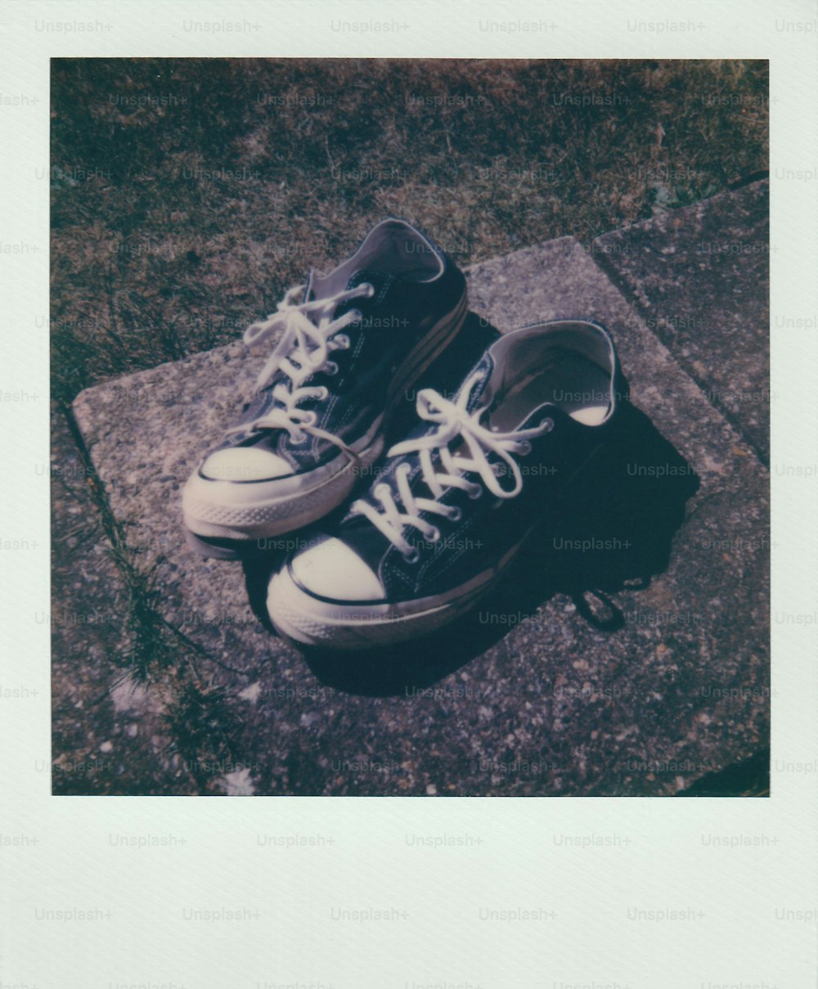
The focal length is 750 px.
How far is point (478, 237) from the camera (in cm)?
54.9
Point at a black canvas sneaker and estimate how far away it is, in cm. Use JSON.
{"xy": [457, 492], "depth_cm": 44.5}
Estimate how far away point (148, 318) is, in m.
0.55
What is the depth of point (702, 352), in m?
0.51
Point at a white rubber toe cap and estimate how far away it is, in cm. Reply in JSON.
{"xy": [336, 573], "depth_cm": 42.4}
